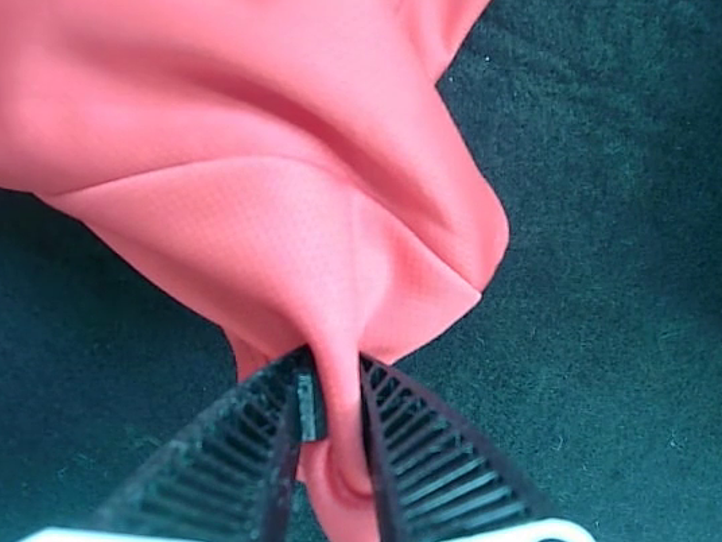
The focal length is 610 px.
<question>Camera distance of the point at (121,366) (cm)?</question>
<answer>18.2</answer>
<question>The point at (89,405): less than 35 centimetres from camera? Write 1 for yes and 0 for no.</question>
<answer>1</answer>
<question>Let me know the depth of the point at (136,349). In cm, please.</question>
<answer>18.1</answer>
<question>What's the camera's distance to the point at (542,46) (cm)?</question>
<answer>17.1</answer>
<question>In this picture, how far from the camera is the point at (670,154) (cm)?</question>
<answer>17.9</answer>
